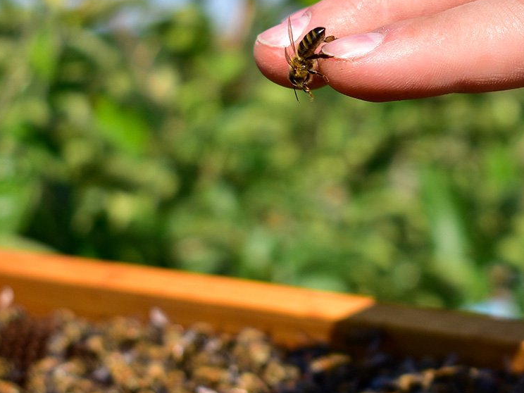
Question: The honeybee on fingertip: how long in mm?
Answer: 12

